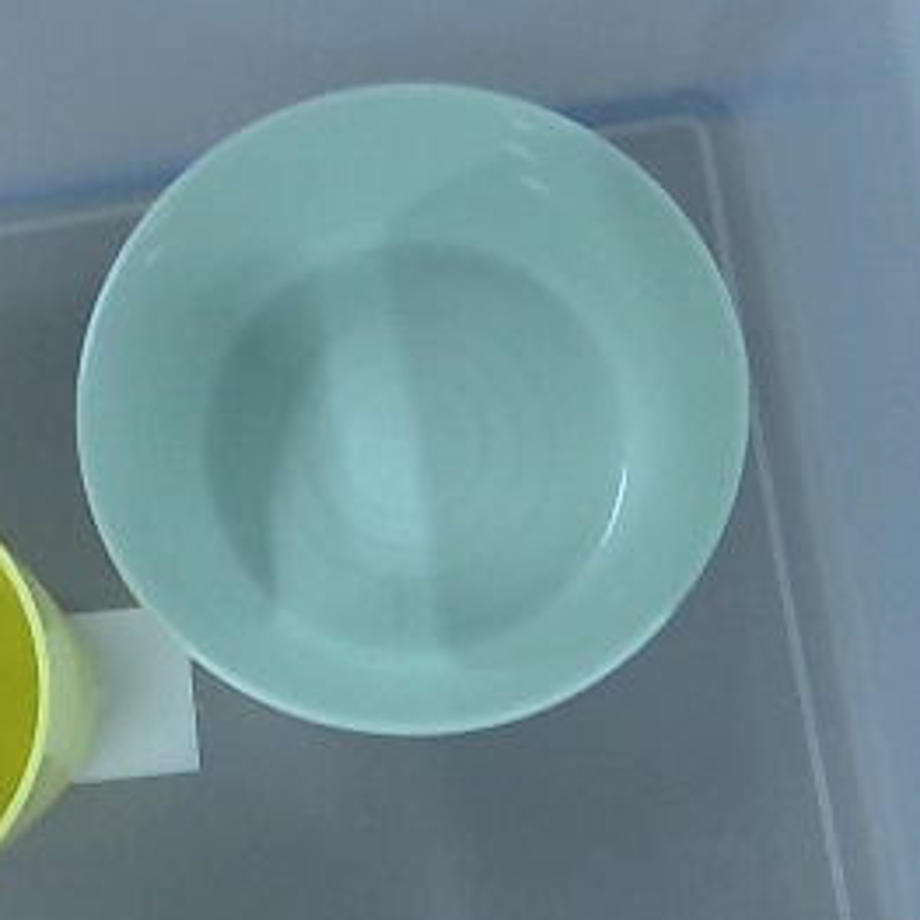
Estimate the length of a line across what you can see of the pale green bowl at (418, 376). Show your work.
Physical size ≈ 11.9 cm
Opposite edges: (184, 636), (644, 176)
Size in pixels = √((644 − 184)² + (636 − 176)²) = 651 px
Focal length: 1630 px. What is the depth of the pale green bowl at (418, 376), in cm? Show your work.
Distance from the camera = focal length × physical size / size in pixels = 1630 × 11.9 / 651 = 29.8 cm
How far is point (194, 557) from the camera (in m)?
0.309
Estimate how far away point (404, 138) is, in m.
0.309
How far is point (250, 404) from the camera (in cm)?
32.5
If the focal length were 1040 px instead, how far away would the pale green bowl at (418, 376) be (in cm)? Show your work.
Distance from the camera = focal length × physical size / size in pixels = 1040 × 11.9 / 651 = 19.0 cm
